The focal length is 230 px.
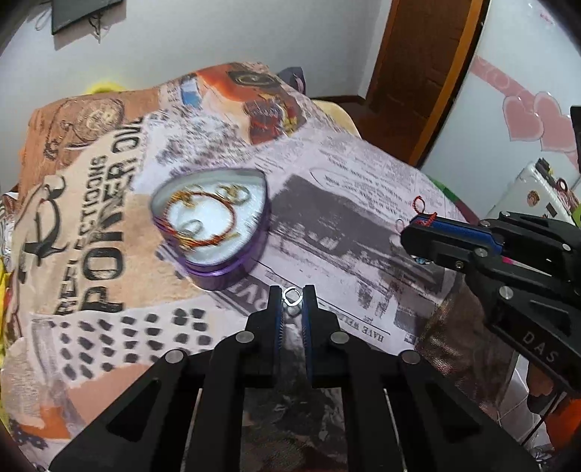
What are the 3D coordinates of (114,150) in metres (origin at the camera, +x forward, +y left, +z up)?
(0.215, 0.226, 0.108)

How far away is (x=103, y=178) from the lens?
0.20 meters

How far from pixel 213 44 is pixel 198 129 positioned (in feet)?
3.90

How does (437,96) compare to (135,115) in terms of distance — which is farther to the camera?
(437,96)

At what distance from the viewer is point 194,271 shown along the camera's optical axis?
0.14 m

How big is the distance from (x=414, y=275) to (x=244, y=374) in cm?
15.0

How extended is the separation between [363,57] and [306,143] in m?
2.01

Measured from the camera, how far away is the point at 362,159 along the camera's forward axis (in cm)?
26.3

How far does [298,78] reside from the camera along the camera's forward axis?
1.15 meters

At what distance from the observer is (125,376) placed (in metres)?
0.09

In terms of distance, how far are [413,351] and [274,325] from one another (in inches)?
2.24

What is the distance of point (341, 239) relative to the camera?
7.31 inches

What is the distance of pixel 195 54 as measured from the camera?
0.90 meters

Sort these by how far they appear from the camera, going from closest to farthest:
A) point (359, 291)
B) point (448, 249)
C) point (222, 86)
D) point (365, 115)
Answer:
point (448, 249) → point (359, 291) → point (222, 86) → point (365, 115)

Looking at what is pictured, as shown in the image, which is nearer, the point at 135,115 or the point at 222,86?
the point at 135,115

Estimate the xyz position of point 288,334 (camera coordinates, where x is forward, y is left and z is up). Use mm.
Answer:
(138, 1, -63)

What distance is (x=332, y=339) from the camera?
7.9 cm

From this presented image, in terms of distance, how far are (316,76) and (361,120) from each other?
52.2 cm

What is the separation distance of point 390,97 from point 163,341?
84.27 inches

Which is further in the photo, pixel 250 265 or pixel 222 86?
pixel 222 86

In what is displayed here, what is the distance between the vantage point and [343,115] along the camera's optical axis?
46.2 cm

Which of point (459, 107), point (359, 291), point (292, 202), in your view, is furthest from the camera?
point (459, 107)

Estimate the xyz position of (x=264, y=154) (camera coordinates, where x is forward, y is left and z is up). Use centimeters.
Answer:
(25.4, 3.1, 9.4)
